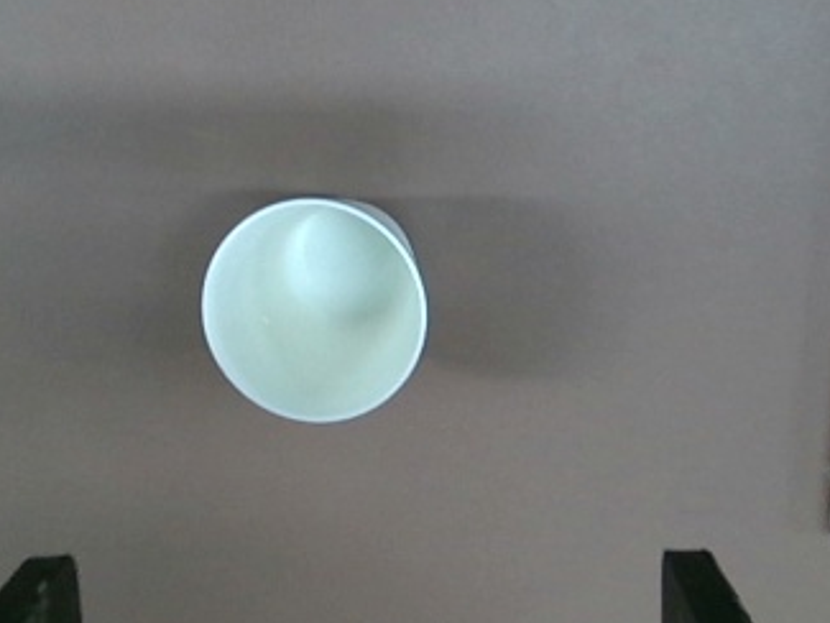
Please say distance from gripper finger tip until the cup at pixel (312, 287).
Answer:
0.250 m
